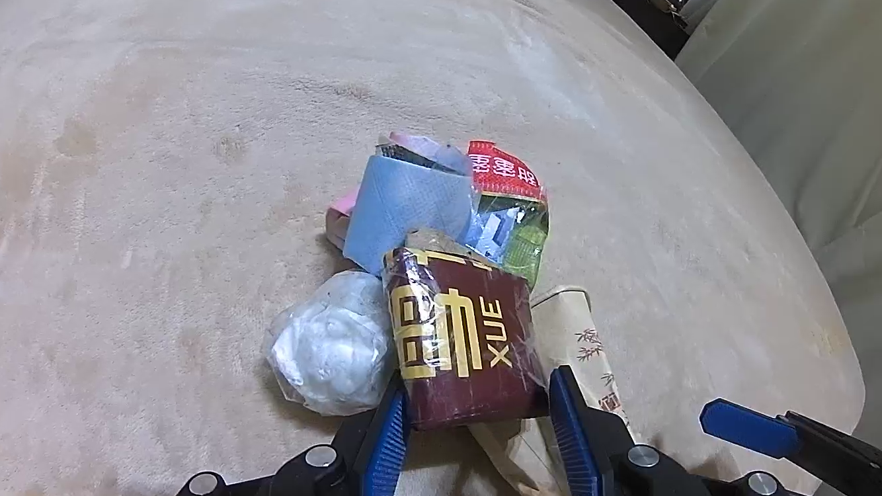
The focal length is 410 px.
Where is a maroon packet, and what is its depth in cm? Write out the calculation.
Position in the image: (469, 366)
Endpoints: (451, 254), (479, 422)
Size in the image = √((479 - 451)² + (422 - 254)²) = 170 px
Physical size ≈ 4.8 cm
Distance from the camera = focal length × physical size / size in the image = 410 × 4.8 / 170 = 11.6 cm
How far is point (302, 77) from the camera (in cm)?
19.3
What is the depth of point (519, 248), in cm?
17.3
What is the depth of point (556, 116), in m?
0.294
